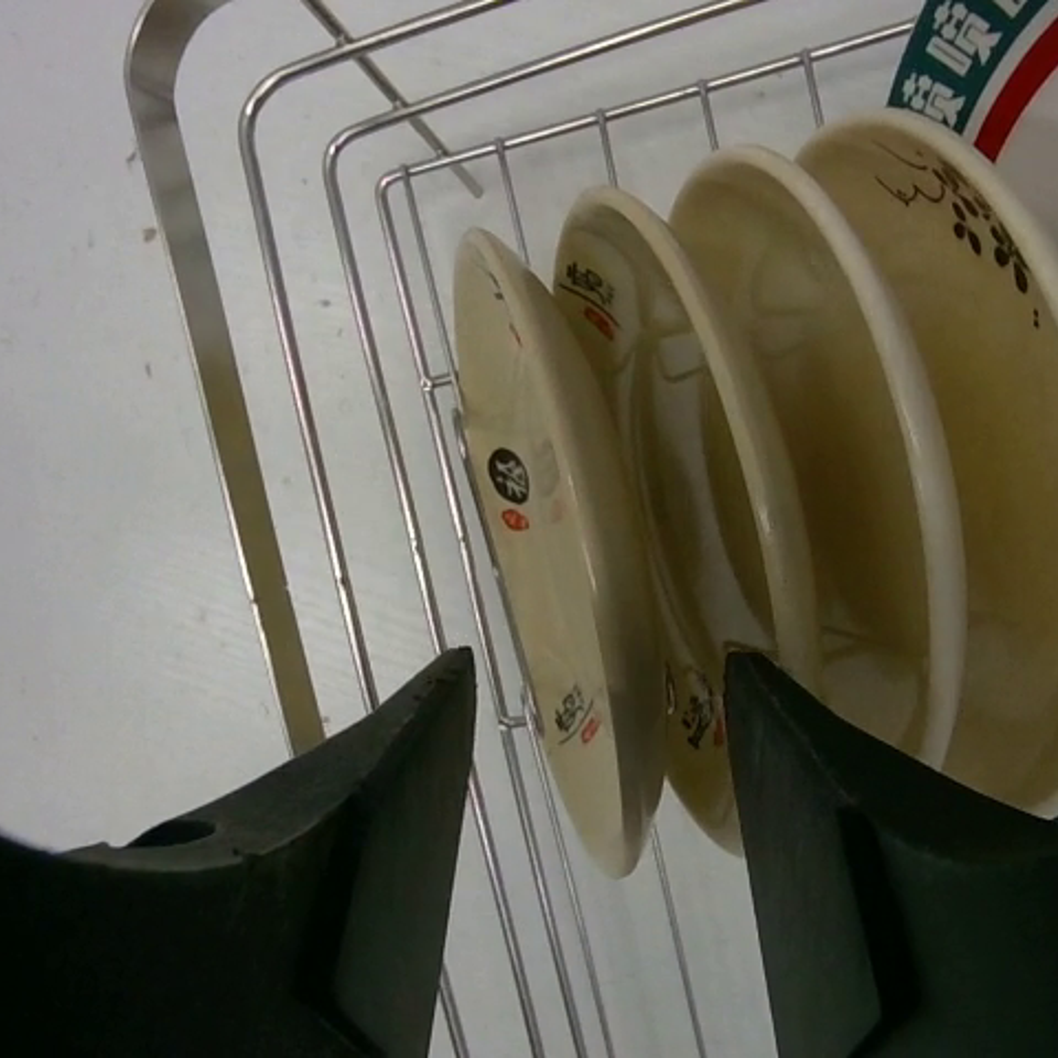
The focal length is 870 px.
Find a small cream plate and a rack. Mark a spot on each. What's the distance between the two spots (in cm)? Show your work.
Small cream plate: at (768, 241), depth ≈ 17.2 cm
Rack: at (567, 970), depth ≈ 30.4 cm
Offset in the image plane ≈ 21.7 cm
Depth offset = 30.4 − 17.2 = 13.2 cm
Total distance = √(offset in the image plane² + depth offset²) = √(21.7² + 13.2²) = 25.4 cm
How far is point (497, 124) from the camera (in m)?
0.274
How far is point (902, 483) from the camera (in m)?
0.149
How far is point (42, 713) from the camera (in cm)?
33.1
